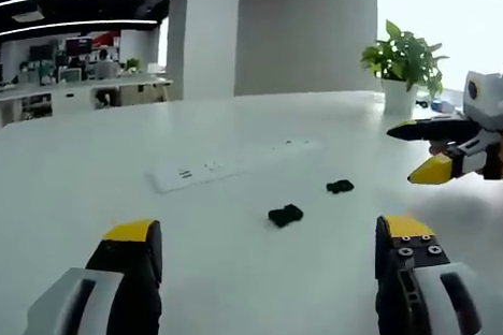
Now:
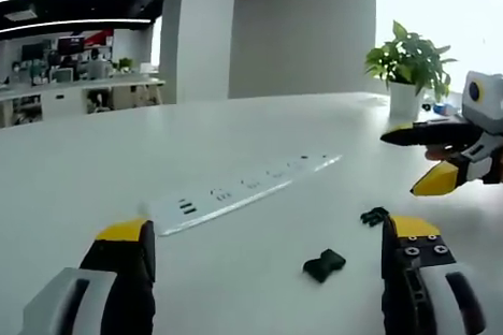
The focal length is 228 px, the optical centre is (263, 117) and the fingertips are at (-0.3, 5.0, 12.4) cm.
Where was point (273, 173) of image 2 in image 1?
[276, 166]
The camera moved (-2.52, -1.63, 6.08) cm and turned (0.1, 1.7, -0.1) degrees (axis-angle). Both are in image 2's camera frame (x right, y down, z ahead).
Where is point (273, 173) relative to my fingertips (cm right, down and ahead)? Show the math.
Same point in image 1: (276, 166)
Lens distortion: small
With the camera's turn undone = (276, 166) rotated by (-0.1, -1.7, 0.1) degrees = (269, 166)
Disparity in y = 166 - 173 = -7 px, too small to triangulate
Estimated depth ≈ 29.6 cm
Right of the camera = (x - centre x) × depth / focal length = (273 - 263) × 29.6 / 228 = 1.3 cm
Down from the camera = (y - centre y) × depth / focal length = (173 - 117) × 29.6 / 228 = 7.3 cm
From the fingertips = (right, down, depth) - fingertips = (1.3, 7.3, 29.6) - (-0.3, 5.0, 12.4) = (1.6, 2.3, 17.2) cm
Is that point where the fingertips would close? no
